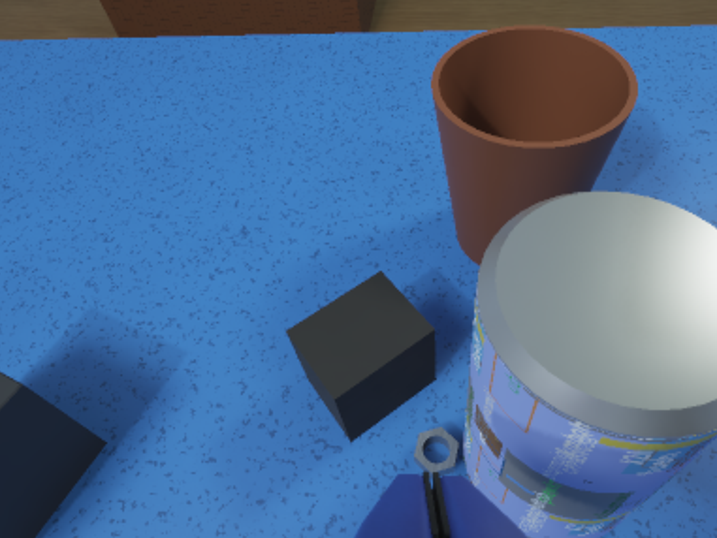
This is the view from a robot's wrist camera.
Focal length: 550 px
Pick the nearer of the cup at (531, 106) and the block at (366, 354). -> block
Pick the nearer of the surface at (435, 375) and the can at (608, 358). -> can at (608, 358)
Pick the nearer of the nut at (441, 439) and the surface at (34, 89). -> nut at (441, 439)
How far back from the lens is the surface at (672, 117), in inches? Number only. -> 12.7
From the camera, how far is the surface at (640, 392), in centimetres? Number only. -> 10.7
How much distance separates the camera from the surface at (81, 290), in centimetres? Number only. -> 29.9
